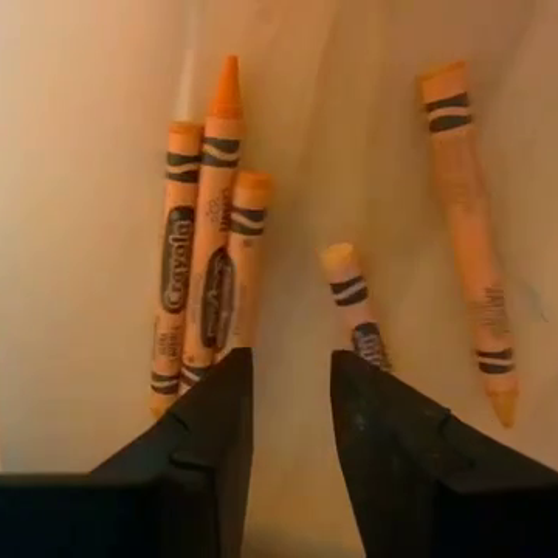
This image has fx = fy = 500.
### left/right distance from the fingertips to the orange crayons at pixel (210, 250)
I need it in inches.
left 0.8 in

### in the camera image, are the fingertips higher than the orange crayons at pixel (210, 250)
no

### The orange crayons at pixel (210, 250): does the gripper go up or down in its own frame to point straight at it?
up

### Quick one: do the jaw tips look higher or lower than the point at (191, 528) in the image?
higher

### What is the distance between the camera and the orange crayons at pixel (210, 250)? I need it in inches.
5.0 in

